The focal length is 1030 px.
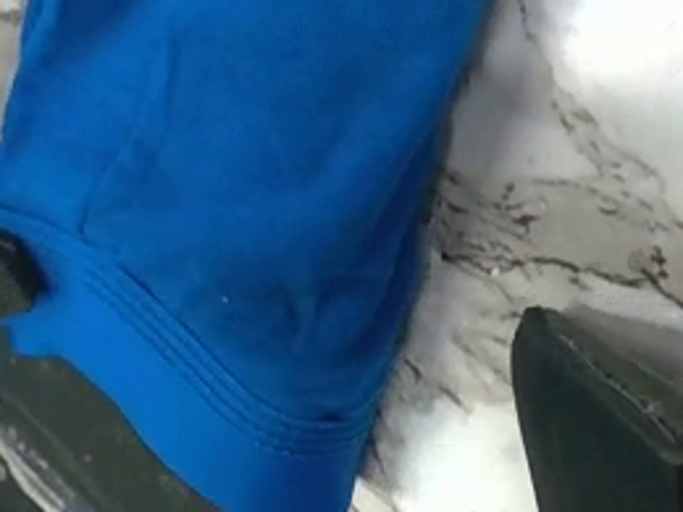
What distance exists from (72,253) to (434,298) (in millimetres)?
62

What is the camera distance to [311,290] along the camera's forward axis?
156 millimetres

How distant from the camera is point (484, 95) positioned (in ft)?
0.48

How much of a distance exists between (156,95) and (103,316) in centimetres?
4.3

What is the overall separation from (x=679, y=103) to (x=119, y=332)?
0.10 metres

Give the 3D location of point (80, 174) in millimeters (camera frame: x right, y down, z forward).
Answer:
(-44, -14, 169)

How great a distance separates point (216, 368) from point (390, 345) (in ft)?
0.09

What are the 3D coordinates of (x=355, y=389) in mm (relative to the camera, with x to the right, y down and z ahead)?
(2, 22, 169)

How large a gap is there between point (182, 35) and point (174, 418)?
0.07m

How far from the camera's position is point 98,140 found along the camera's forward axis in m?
0.17

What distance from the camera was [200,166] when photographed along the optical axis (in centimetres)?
15.4

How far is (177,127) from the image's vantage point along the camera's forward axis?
15.4cm

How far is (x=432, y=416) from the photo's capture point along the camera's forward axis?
0.18 m

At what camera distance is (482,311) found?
162 mm

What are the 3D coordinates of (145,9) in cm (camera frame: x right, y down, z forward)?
(-3.1, -3.9, 15.8)

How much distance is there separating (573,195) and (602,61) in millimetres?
20

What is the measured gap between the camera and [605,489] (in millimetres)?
106

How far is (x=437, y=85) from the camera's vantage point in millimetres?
136
